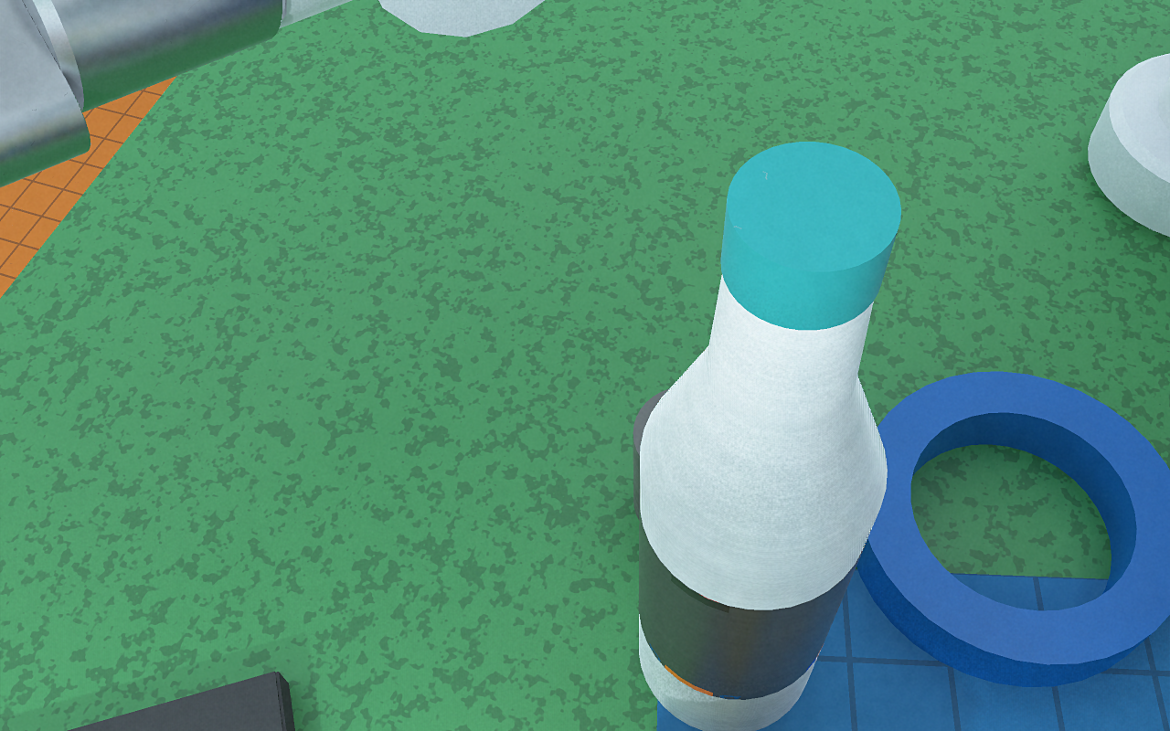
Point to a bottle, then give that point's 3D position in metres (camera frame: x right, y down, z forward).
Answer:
[767, 445], at (0.038, 0.017, 0.231)

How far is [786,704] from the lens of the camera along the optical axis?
1.182ft

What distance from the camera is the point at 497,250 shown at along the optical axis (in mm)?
488

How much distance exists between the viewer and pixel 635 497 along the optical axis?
40.5 centimetres

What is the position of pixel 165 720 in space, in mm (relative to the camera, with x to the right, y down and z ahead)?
(-139, 117, 366)

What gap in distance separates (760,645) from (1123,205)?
0.30 meters

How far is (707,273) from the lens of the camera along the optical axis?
47.7cm

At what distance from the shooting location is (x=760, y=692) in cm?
33.1

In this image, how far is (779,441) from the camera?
0.753 ft

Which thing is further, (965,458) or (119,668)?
(965,458)

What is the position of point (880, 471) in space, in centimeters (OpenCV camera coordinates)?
(6.9, 2.5, 25.9)

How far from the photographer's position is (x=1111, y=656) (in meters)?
0.36

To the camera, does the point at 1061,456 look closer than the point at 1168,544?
No

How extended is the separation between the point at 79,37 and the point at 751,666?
0.24m

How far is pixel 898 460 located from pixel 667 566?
15.0 centimetres

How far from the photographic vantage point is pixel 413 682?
1.260 ft

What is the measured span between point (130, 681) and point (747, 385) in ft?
0.91

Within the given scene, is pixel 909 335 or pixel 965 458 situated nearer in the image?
pixel 965 458
